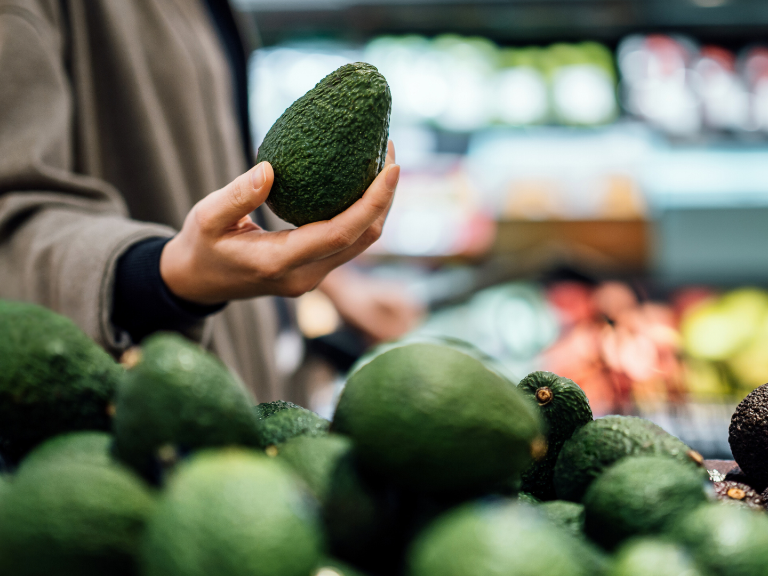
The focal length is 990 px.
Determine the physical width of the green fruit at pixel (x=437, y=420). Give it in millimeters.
68 mm.
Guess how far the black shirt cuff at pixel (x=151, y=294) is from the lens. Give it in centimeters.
77.0 cm.
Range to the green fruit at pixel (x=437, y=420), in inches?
18.1 in.
